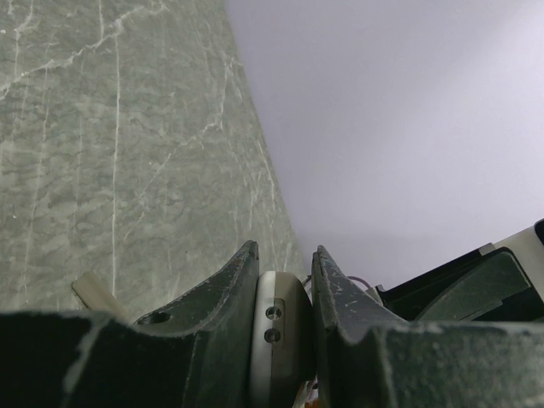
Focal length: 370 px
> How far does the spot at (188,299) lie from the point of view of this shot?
9.1 cm
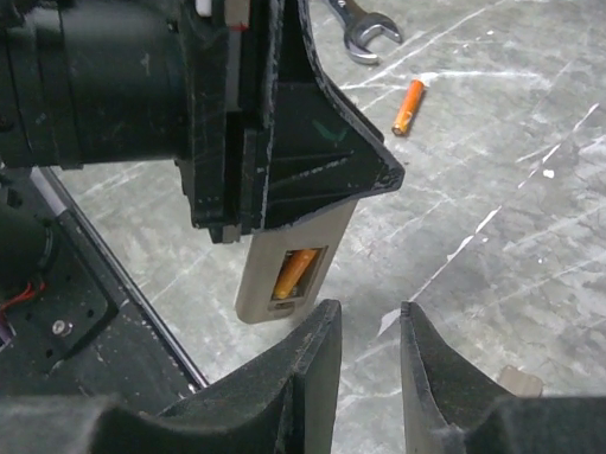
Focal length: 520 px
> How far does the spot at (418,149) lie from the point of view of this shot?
36.0 cm
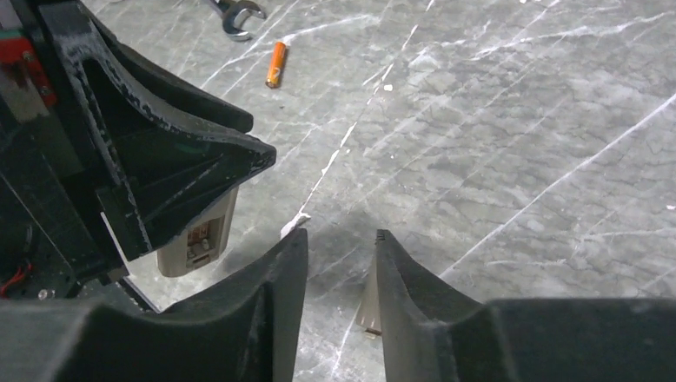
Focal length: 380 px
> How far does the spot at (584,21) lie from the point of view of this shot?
26.0 cm
